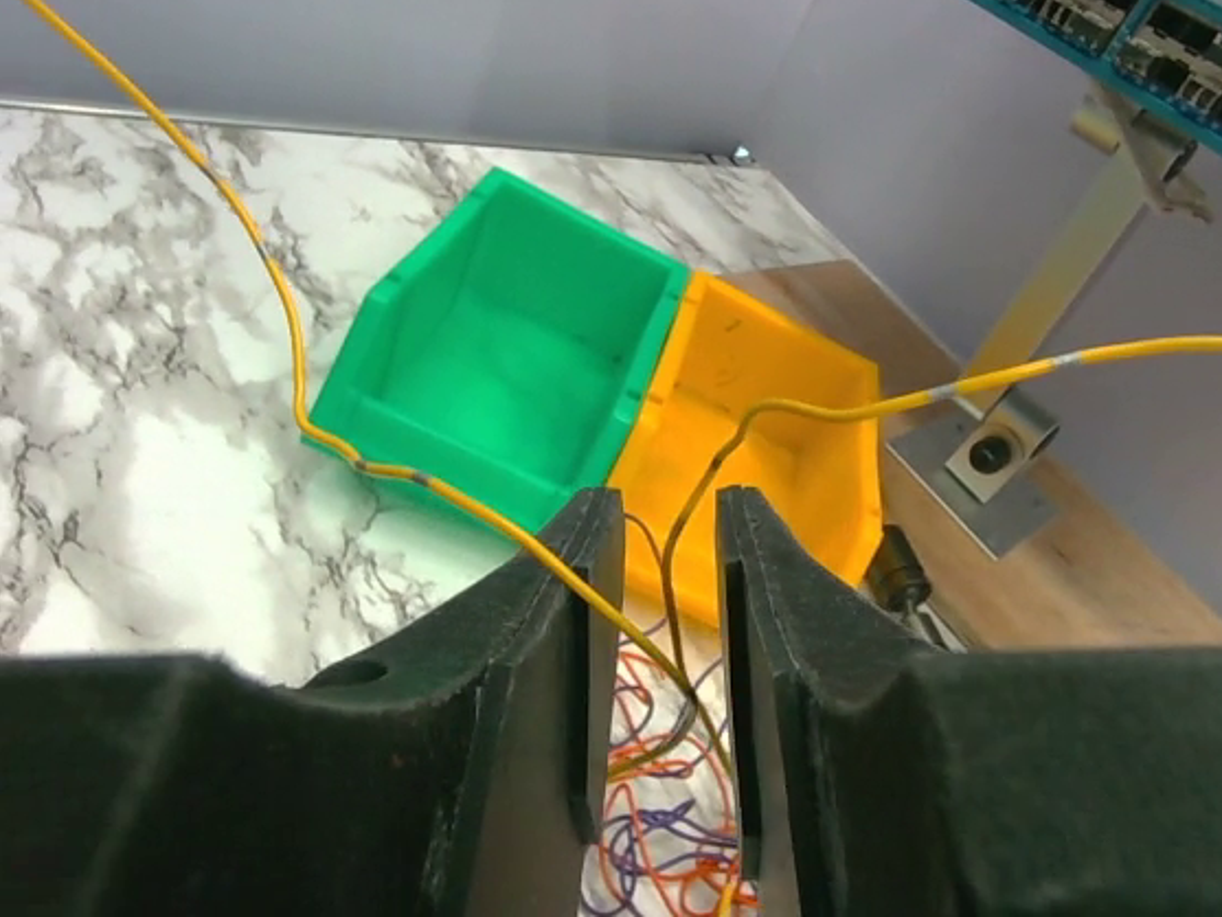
To tow the wooden board at 1082,586 further from the centre of the photo, which side of it should the rope be tied to, right or left?

right

Where should a robot be, right or left of the wooden board at 1082,586, to push it away from the side edge of the picture it's nearest?

right

